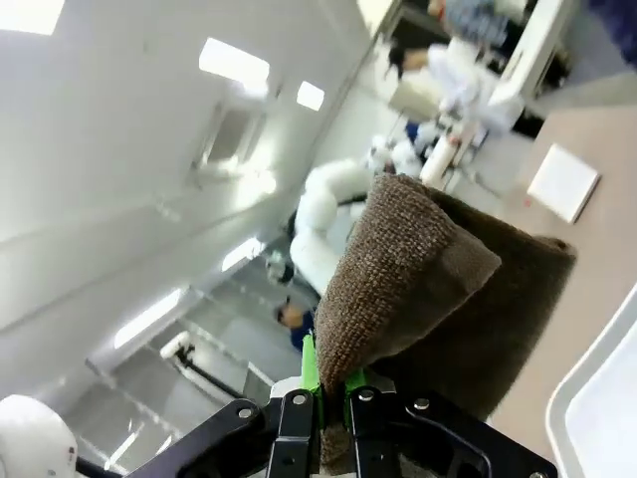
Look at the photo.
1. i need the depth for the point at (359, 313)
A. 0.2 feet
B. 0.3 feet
B
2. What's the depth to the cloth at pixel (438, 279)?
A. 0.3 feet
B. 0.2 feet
A
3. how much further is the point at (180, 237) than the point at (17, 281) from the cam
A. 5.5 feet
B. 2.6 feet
A
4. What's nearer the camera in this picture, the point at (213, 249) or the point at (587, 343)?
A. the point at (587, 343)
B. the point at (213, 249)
A
